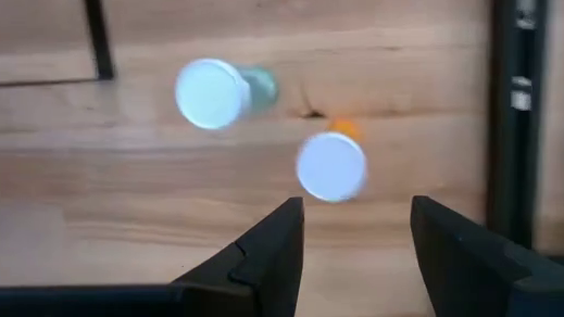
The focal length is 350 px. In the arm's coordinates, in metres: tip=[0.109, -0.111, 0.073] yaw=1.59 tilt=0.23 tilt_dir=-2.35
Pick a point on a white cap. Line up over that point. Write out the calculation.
White cap: at (330, 162)
Where the gripper would land: (375, 152)
Offset right in the picture ≈ -0.014 m
Offset up in the picture ≈ 0.010 m (measured parallel to the ground, though from here the point appears below the landing spot)
Picture right, in the arm's axes = (cos(yaw), sin(yaw)) = (cos(1.59), sin(1.59)) = (-0.019, 1.000)
Picture up, in the arm's axes = (-sin(yaw), cos(yaw)) = (-1.000, -0.019)
Move = offset right × picture right + offset up × picture up = -0.014 × (-0.019, 1.000) + 0.010 × (-1.000, -0.019) = (-0.010, -0.014) m
New position = tip + move = (0.109, -0.111) + (-0.010, -0.014) = (0.099, -0.125) m
Distance to move = √((-0.010)² + (-0.014)²) = 0.017 m
Lined up to begin with (within 0.02 m)? 0.017 < 0.02, so yes
